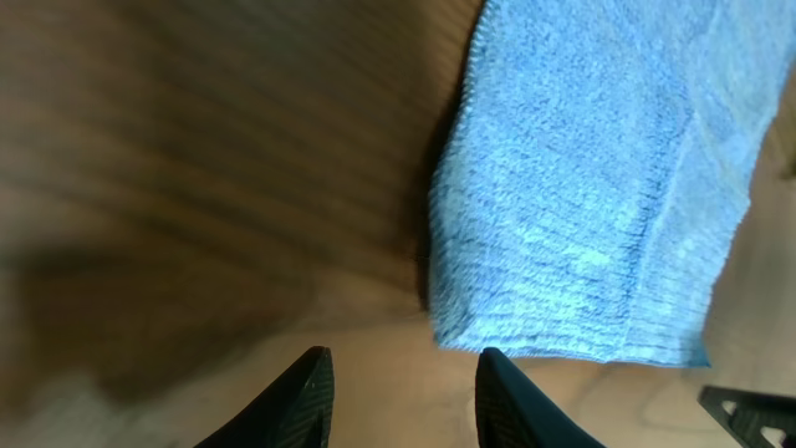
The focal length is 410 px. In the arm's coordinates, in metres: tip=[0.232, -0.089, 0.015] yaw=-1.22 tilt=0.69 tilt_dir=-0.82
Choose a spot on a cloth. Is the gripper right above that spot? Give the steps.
Cloth: pixel (623, 88)
Going straight down, the gripper lands at: (335, 321)
Error right in the image ~ 0.142 m
Error up in the image ~ 0.076 m
Image right, in the arm's axes = (cos(yaw), sin(yaw)) = (cos(-1.22), sin(-1.22)) = (0.344, -0.939)
Image up, in the arm's axes = (-sin(yaw), cos(yaw)) = (0.939, 0.344)
Move = error right * image right + error up * image up = 0.142 * (0.344, -0.939) + 0.076 * (0.939, 0.344) = (0.120, -0.107) m
Target = tip + move = (0.232, -0.089) + (0.120, -0.107) = (0.352, -0.196) m
Distance to move = sqrt(0.120**2 + (-0.107)**2) = 0.161 m
Lined up (within 0.02 m)? 0.161 >= 0.02, so no
